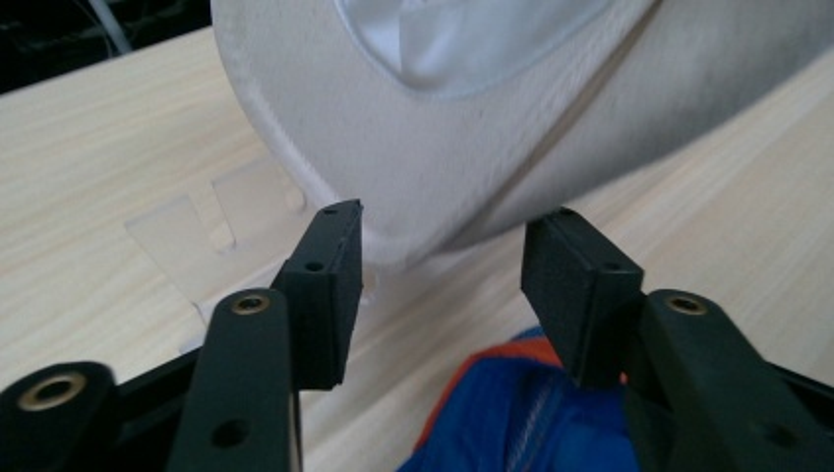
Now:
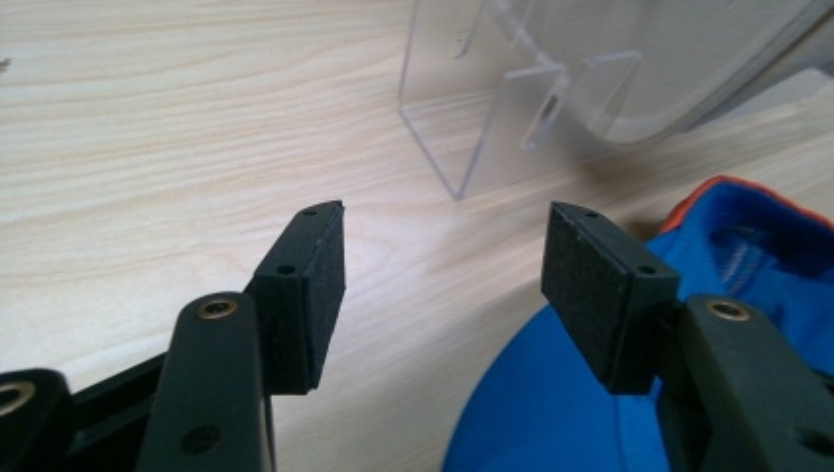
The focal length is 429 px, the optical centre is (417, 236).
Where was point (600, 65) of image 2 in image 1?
hidden
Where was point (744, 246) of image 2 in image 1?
[539, 404]
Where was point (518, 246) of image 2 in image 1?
[324, 448]
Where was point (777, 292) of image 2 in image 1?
[576, 454]
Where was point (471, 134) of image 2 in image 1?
hidden
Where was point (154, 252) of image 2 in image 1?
out of view
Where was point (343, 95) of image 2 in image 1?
[142, 312]
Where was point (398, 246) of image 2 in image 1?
out of view
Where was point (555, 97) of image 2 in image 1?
hidden
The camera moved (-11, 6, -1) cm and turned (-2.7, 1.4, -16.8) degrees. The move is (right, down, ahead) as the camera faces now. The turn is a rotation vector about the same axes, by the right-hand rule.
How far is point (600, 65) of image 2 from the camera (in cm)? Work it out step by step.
In image 1: hidden, so can't triangulate
Estimated depth ≈ 15.9 cm
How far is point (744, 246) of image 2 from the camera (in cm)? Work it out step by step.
In image 1: (539, 404)
Lens distortion: small
With the camera's turn undone = (539, 404) rotated by (2.7, -1.4, 16.8) degrees = (476, 406)
Disparity in x = 476 − 744 = -268 px
Pixels from centre = 476 − 417 = 59 px
Depth = (focal length × move right − pixels from centre × move ahead) ÷ disparity = (429 × (-11) − 59 × (-1)) ÷ (-268) = (-4719 − (-59)) ÷ (-268) = -4660 ÷ (-268) = 17.4 cm
